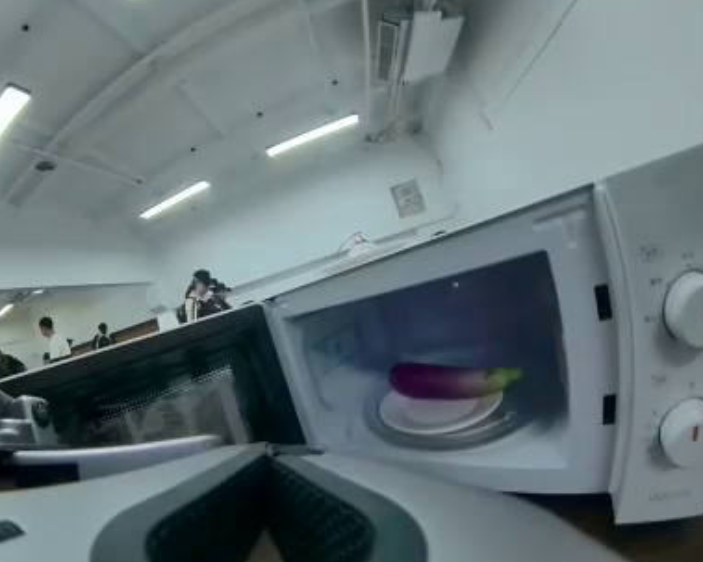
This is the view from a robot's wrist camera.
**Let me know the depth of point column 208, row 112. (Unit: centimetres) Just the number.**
282.0

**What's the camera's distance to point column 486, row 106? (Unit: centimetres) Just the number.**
266.1

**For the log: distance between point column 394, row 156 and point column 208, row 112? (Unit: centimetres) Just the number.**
278.2

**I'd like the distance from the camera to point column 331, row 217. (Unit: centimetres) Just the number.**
434.4

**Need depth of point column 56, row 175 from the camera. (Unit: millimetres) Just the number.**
2251

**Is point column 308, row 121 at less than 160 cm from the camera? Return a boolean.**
false

